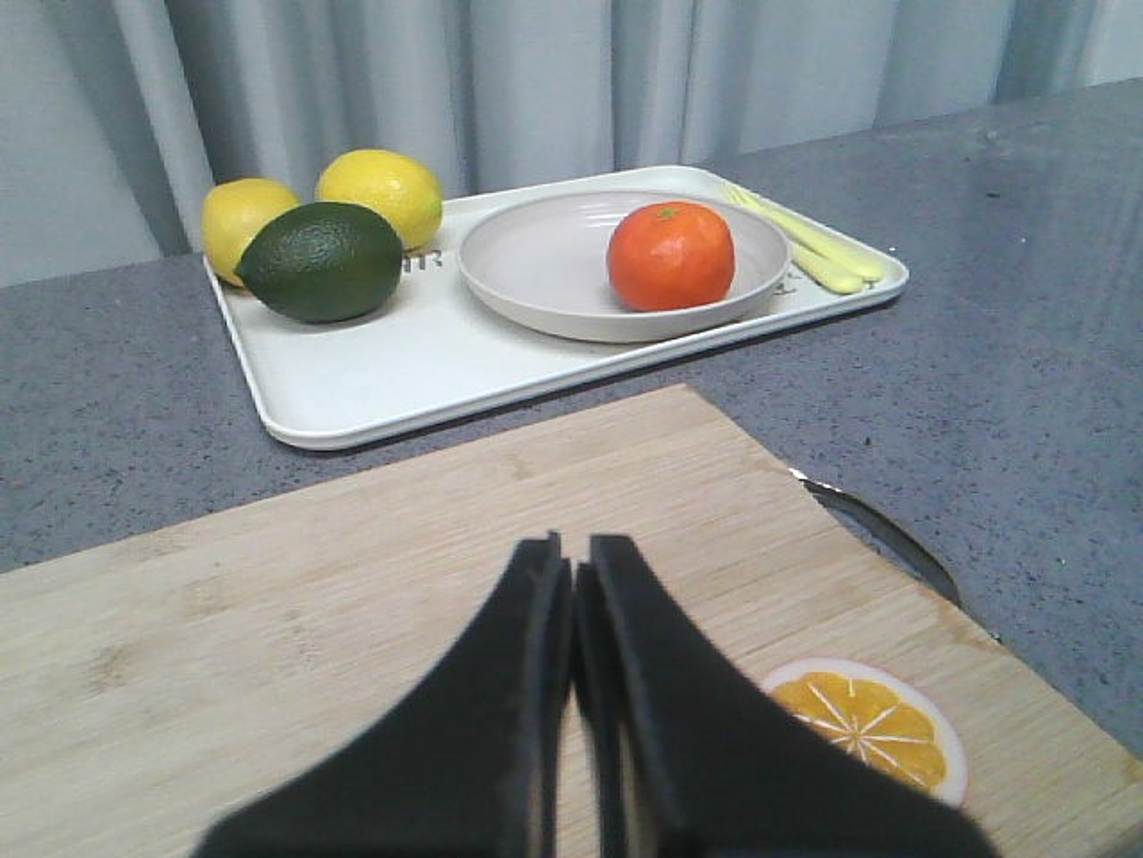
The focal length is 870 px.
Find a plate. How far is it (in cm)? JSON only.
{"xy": [533, 260], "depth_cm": 57.3}
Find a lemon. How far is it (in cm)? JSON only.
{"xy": [379, 179], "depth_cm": 54.3}
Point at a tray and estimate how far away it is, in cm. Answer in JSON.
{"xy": [434, 358], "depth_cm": 46.1}
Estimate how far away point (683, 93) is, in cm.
74.1
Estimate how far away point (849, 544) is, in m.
0.314
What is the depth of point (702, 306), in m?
0.446
